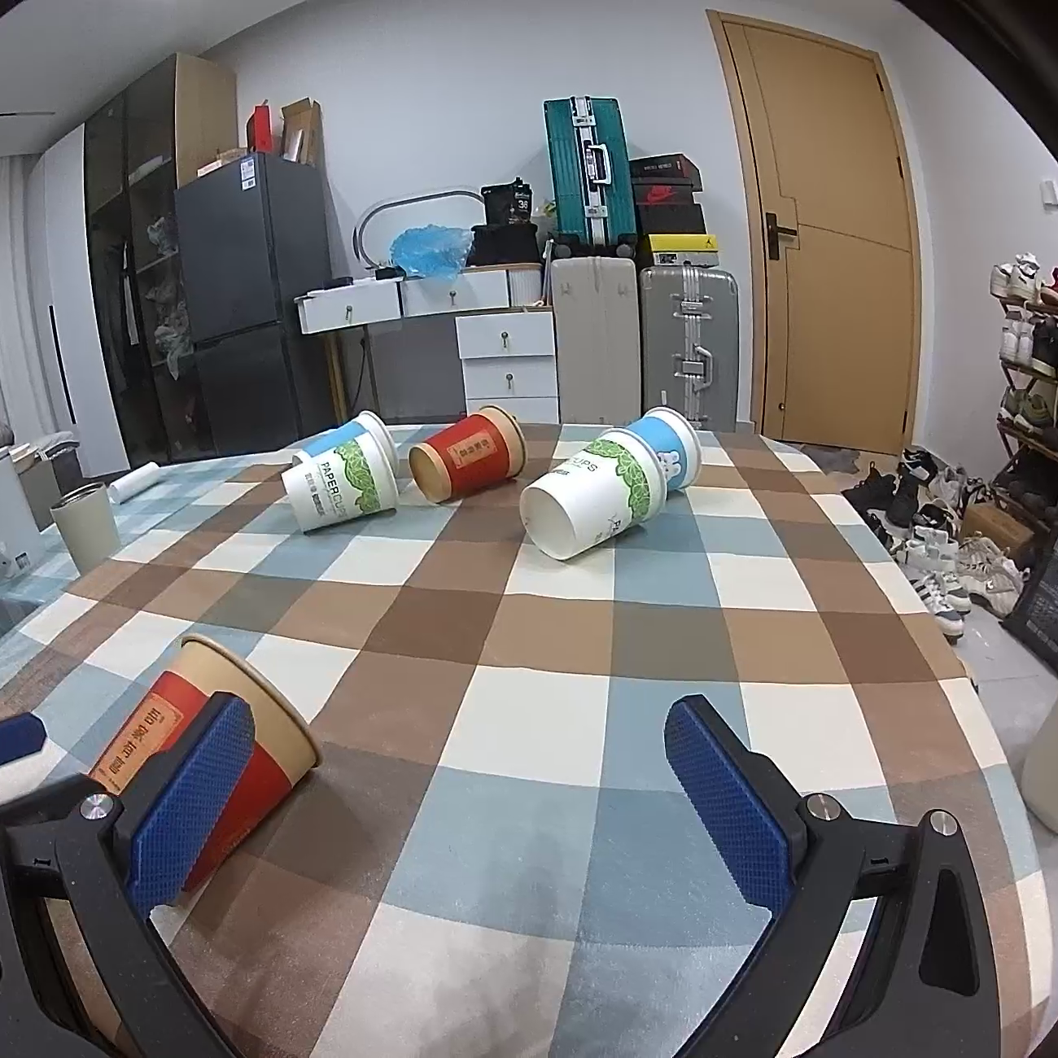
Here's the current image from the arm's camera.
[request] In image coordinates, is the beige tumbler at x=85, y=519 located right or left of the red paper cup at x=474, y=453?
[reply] Left
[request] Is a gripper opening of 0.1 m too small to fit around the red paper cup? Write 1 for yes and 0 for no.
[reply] 0
